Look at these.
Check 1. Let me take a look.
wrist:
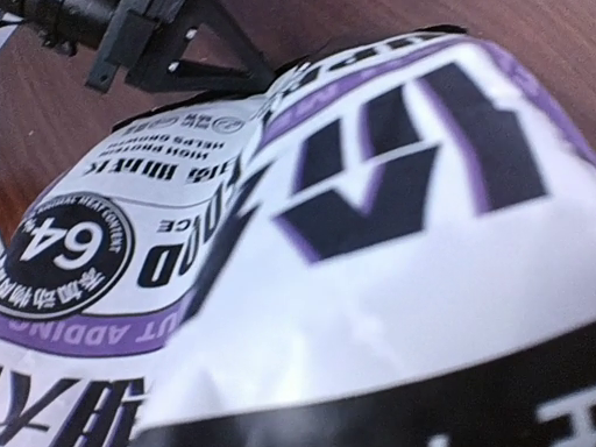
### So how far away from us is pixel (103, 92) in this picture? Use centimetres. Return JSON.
{"answer_cm": 17.6}

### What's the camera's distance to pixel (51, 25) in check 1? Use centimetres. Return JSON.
{"answer_cm": 16.6}

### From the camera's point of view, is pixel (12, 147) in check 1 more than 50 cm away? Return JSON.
{"answer": false}

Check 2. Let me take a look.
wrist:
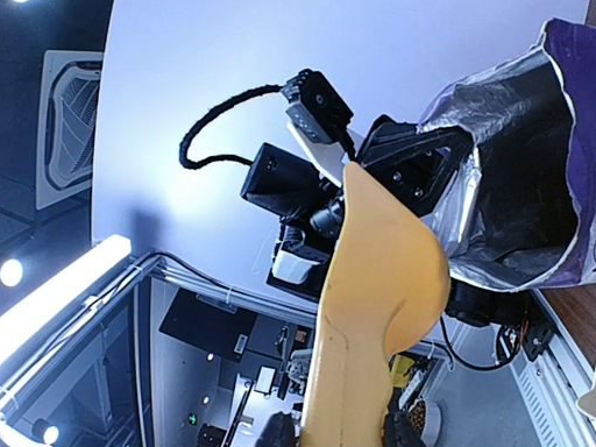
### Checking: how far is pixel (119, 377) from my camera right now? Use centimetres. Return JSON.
{"answer_cm": 399.8}

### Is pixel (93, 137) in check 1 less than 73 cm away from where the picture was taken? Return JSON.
{"answer": true}

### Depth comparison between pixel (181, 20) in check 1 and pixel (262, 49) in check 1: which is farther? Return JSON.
{"answer": "pixel (262, 49) in check 1"}

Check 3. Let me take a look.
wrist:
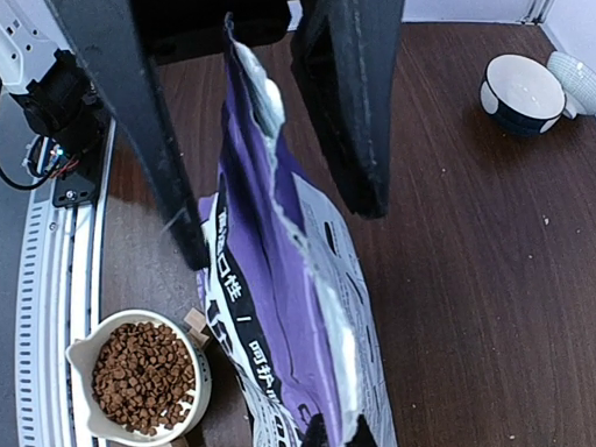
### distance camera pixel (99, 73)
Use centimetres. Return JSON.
{"answer_cm": 7.3}

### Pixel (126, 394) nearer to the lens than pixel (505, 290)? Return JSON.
{"answer": true}

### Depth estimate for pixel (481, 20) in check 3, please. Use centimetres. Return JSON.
{"answer_cm": 60.6}

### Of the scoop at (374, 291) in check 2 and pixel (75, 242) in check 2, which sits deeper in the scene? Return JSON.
{"answer": "pixel (75, 242) in check 2"}

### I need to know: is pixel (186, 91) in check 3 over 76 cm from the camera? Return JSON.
{"answer": false}

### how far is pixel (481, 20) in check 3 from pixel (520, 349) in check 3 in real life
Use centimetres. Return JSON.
{"answer_cm": 57.9}

